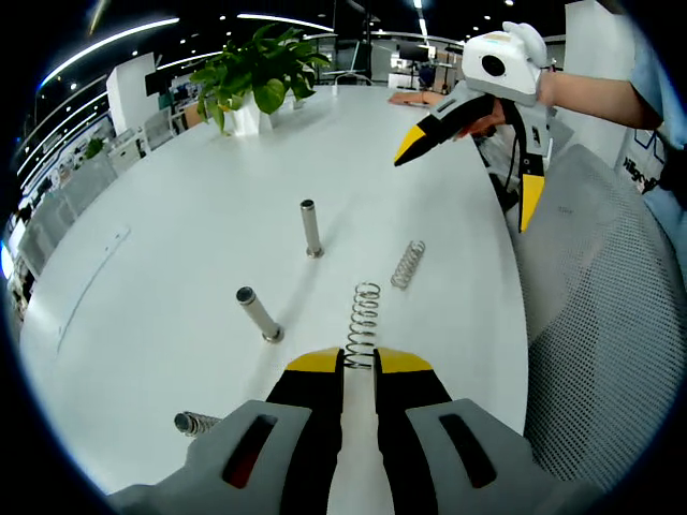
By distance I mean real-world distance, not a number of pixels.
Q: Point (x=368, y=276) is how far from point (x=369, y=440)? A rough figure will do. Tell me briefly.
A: ~5 inches
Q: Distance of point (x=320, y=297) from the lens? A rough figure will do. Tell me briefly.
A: Roughly 7 inches.
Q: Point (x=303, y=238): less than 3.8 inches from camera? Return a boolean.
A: False
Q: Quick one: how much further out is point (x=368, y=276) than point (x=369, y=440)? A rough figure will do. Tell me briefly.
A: Point (x=368, y=276) is 4 inches farther back.
